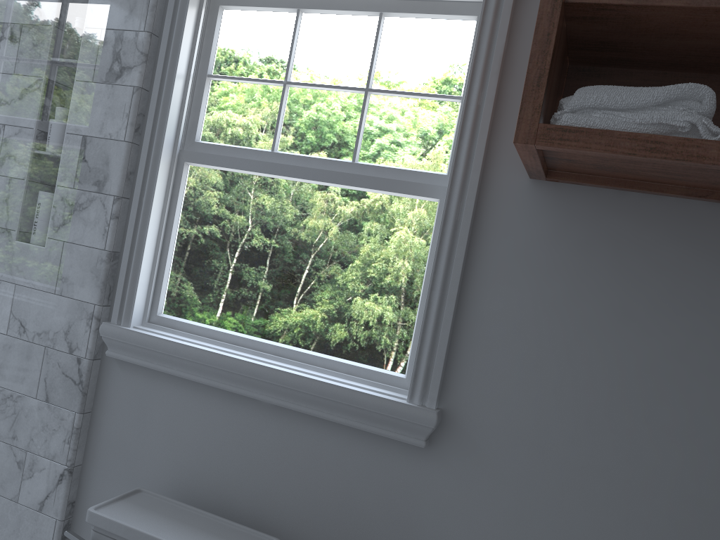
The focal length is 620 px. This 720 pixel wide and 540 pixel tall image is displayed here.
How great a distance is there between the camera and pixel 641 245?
137cm

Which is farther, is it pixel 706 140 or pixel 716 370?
pixel 716 370

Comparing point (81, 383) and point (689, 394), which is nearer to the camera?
point (689, 394)

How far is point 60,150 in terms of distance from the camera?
4710 mm

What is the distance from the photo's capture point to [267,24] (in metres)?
14.7

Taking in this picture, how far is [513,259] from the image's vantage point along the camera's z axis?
1.47 metres

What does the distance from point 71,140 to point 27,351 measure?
1.66m

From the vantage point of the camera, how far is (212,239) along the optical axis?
547 inches

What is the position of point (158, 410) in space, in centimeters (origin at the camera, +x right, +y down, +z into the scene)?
(-58, 40, 179)

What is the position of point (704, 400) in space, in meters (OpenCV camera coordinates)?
(0.73, 0.28, 1.32)

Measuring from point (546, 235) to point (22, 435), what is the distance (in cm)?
367

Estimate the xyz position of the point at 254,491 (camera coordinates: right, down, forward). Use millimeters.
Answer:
(-282, 594, 1670)

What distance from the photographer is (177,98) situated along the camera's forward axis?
1.81 m

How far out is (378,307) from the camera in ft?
45.4

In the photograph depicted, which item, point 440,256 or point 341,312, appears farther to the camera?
point 341,312

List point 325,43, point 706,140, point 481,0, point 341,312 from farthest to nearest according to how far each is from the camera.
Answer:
point 325,43, point 341,312, point 481,0, point 706,140

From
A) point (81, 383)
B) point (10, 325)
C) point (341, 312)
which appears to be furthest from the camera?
point (341, 312)

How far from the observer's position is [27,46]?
187 inches

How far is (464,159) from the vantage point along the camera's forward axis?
1490mm

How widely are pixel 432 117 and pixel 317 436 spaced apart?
44.7ft

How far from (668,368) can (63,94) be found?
491cm

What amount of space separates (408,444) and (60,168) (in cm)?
407

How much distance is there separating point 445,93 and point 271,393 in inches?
545
